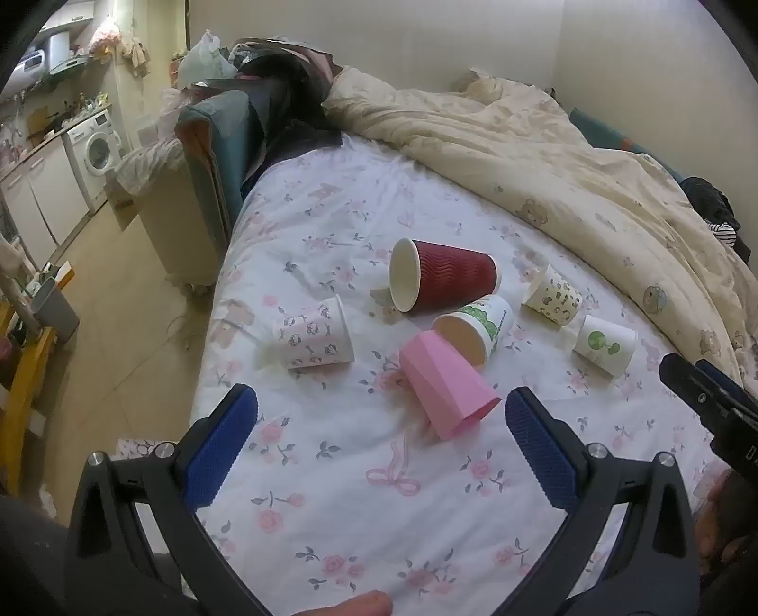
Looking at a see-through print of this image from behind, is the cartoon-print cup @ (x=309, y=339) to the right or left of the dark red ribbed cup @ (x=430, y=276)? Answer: Right
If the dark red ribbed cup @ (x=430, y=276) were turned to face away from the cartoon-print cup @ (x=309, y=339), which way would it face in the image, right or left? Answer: Right
